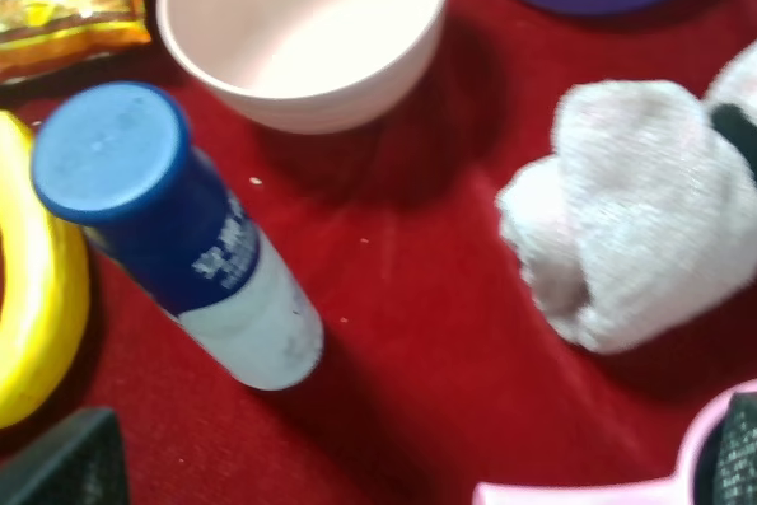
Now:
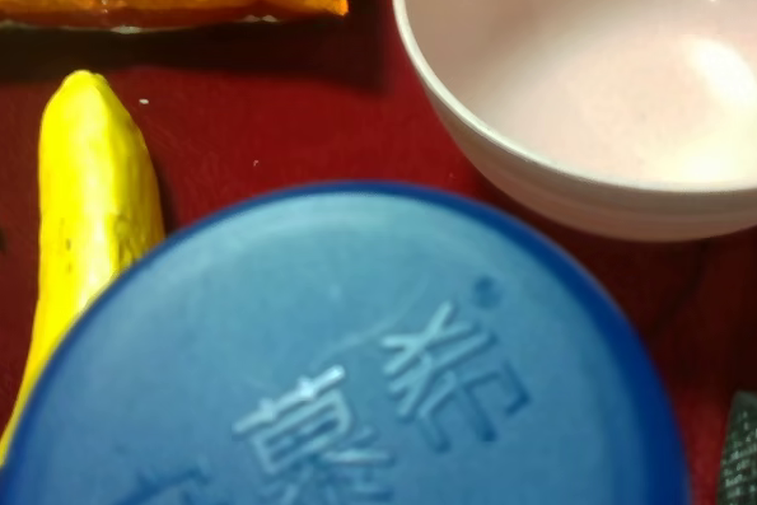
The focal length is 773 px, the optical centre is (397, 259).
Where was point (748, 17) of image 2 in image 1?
out of view
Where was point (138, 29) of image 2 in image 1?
[21, 79]
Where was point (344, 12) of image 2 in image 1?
[147, 40]
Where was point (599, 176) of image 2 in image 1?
[276, 96]
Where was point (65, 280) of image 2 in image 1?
[16, 224]
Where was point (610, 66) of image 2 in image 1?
[314, 40]
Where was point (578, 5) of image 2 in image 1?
[287, 8]
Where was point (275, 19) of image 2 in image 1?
[108, 54]
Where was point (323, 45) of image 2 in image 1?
[143, 63]
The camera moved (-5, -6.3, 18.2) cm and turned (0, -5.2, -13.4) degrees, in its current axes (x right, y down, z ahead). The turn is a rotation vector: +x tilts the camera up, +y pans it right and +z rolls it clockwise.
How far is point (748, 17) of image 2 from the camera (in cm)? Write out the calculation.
Match in image 1: out of view, so can't triangulate
Depth by eye ≈ 25.6 cm
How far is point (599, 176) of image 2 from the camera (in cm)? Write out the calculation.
Match in image 1: (276, 96)
Lens distortion: small
With the camera's turn undone = (276, 96) rotated by (0, 5.2, 13.4) degrees = (387, 82)
Shift in x = 387 − 599 = -212 px
Pixels from centre = 387 − 397 = -10 px
Depth = (focal length × move right − pixels from centre × move ahead) ÷ shift = (773 × (-5) − (-10) × 18.2) ÷ (-212) = (-3865 − (-182)) ÷ (-212) = -3683 ÷ (-212) = 17.4 cm
